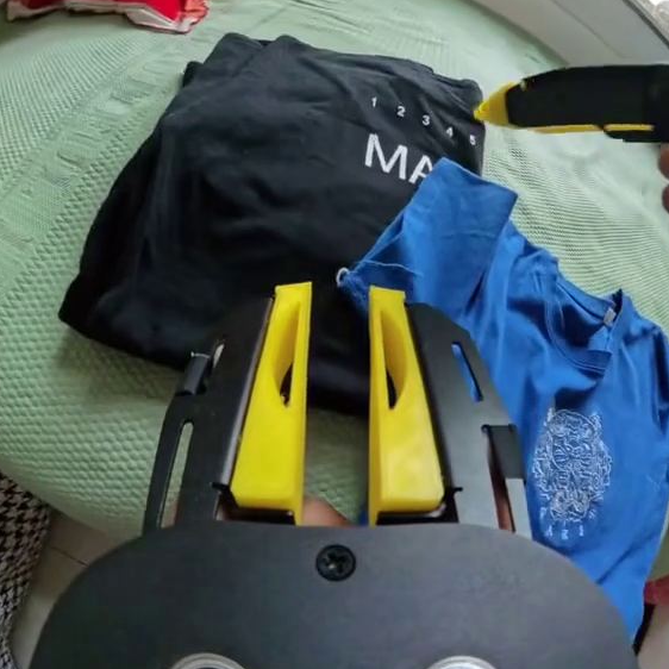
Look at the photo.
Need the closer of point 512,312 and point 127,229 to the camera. point 127,229
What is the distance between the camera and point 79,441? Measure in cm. 19
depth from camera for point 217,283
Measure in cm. 21
